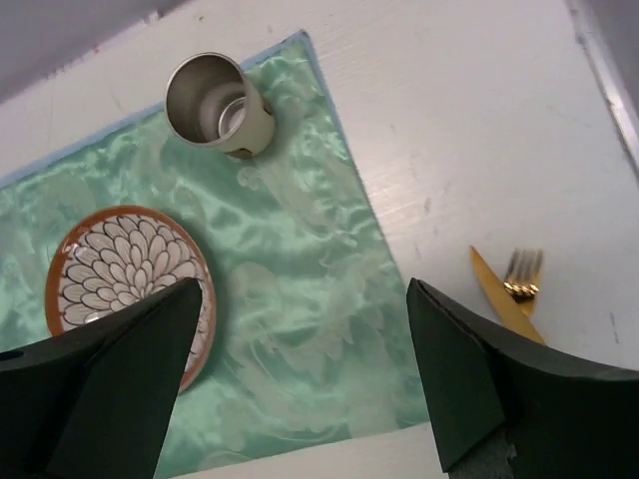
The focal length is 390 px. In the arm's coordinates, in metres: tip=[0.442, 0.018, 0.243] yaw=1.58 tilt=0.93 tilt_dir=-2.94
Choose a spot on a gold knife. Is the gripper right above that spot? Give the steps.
Gold knife: at (504, 304)
Where the gripper would land: (374, 267)
Offset right in the picture ~ 0.115 m
Offset up in the picture ~ -0.031 m
Picture right, in the arm's axes = (cos(yaw), sin(yaw)) = (cos(1.58), sin(1.58)) = (-0.009, 1.000)
Picture up, in the arm's axes = (-sin(yaw), cos(yaw)) = (-1.000, -0.009)
Move = offset right * picture right + offset up * picture up = 0.115 * (-0.009, 1.000) + (-0.031) * (-1.000, -0.009) = (0.030, 0.115) m
Goal = tip + move = (0.442, 0.018) + (0.030, 0.115) = (0.472, 0.133) m
Length of the move = sqrt(0.030**2 + 0.115**2) = 0.119 m
Lined up (within 0.02 m)? 0.119 >= 0.02, so no
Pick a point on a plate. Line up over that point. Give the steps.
Plate: at (123, 253)
Where the gripper would land: (374, 267)
Offset right in the picture ~ -0.273 m
Offset up in the picture ~ 0.011 m
Picture right, in the arm's axes = (cos(yaw), sin(yaw)) = (cos(1.58), sin(1.58)) = (-0.009, 1.000)
Picture up, in the arm's axes = (-sin(yaw), cos(yaw)) = (-1.000, -0.009)
Move = offset right * picture right + offset up * picture up = -0.273 * (-0.009, 1.000) + 0.011 * (-1.000, -0.009) = (-0.009, -0.273) m
Goal = tip + move = (0.442, 0.018) + (-0.009, -0.273) = (0.433, -0.255) m
Length of the move = sqrt((-0.009)**2 + (-0.273)**2) = 0.273 m
Lined up to begin with (within 0.02 m)? 0.273 >= 0.02, so no
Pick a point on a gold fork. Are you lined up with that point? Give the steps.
Gold fork: at (524, 266)
Where the gripper would land: (374, 267)
Offset right in the picture ~ 0.131 m
Offset up in the picture ~ 0.003 m
Picture right, in the arm's axes = (cos(yaw), sin(yaw)) = (cos(1.58), sin(1.58)) = (-0.009, 1.000)
Picture up, in the arm's axes = (-sin(yaw), cos(yaw)) = (-1.000, -0.009)
Move = offset right * picture right + offset up * picture up = 0.131 * (-0.009, 1.000) + 0.003 * (-1.000, -0.009) = (-0.004, 0.131) m
Goal = tip + move = (0.442, 0.018) + (-0.004, 0.131) = (0.438, 0.149) m
Length of the move = sqrt((-0.004)**2 + 0.131**2) = 0.131 m
Lined up (within 0.02 m)? 0.131 >= 0.02, so no
